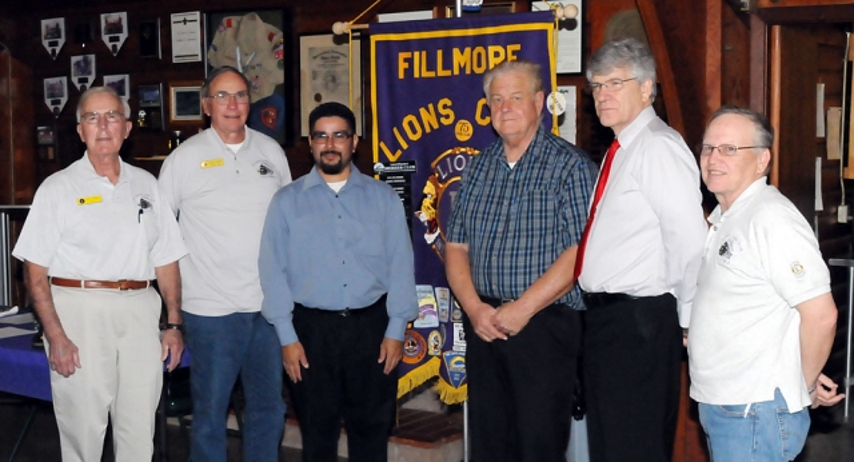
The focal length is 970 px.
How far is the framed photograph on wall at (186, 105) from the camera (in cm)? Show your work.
Edges: (186, 81), (186, 124)
Actual span ≈ 27.4 cm
Apparent span = 124 - 81 = 43 px
Distance from the camera = focal length * actual span / apparent span = 970 * 27.4 / 43 = 618.1 cm
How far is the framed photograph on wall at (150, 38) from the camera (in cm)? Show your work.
Edges: (158, 17), (160, 59)
Actual span ≈ 26.6 cm
Apparent span = sqrt((160 - 158)^2 + (59 - 17)^2) = 42 px
Distance from the camera = focal length * actual span / apparent span = 970 * 26.6 / 42 = 614.3 cm
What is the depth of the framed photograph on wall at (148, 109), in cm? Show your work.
Edges: (150, 83), (150, 129)
Actual span ≈ 30.0 cm
Apparent span = 129 - 83 = 46 px
Distance from the camera = focal length * actual span / apparent span = 970 * 30.0 / 46 = 632.6 cm
